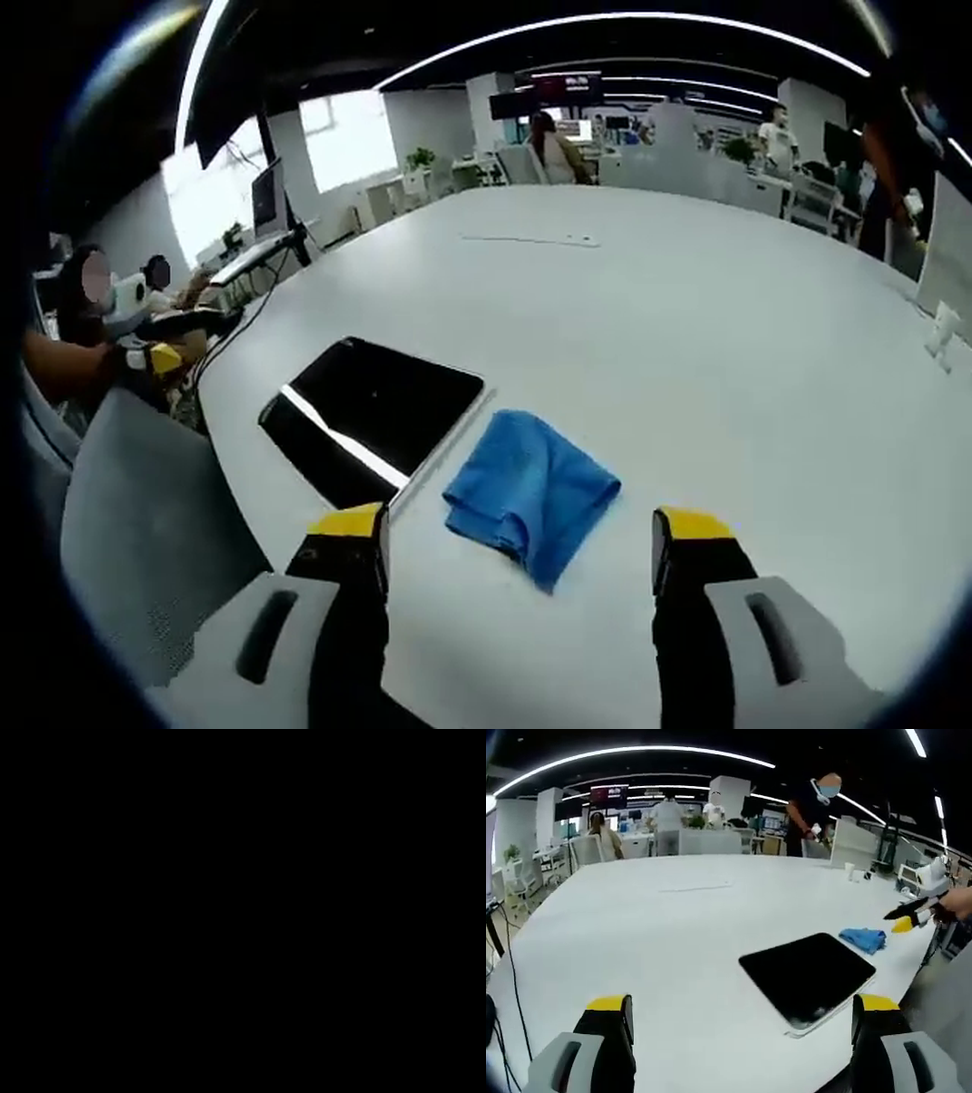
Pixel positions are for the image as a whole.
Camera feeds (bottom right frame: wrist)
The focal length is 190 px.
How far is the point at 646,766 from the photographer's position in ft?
11.61

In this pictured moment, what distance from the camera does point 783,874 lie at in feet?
3.06

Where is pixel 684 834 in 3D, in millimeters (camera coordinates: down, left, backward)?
(-517, 301, -1204)

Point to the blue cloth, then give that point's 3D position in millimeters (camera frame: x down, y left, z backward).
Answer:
(865, 938), at (62, -318, -364)

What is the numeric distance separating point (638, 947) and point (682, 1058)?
0.778 ft

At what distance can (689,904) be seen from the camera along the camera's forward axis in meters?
0.53

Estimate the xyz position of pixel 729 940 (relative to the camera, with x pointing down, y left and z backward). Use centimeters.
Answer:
(5.9, -0.1, -38.0)

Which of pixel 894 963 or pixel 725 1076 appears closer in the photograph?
pixel 725 1076

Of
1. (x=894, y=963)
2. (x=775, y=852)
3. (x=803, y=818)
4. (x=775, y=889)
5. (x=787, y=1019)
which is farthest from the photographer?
(x=775, y=852)

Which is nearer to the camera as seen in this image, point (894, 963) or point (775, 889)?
point (894, 963)

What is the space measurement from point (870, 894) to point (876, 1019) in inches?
39.20

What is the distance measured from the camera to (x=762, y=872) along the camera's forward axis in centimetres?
93.1

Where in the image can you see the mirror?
[809, 975]

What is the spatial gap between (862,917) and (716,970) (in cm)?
51.7

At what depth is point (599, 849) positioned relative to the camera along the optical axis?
5.130 ft

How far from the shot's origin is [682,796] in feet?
15.14

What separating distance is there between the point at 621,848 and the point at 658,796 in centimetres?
351.0

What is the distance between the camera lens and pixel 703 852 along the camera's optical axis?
4.234 feet

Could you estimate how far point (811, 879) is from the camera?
2.993ft

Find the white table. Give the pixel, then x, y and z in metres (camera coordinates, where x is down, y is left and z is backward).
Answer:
(642, 940), at (0.059, 0.178, -0.362)
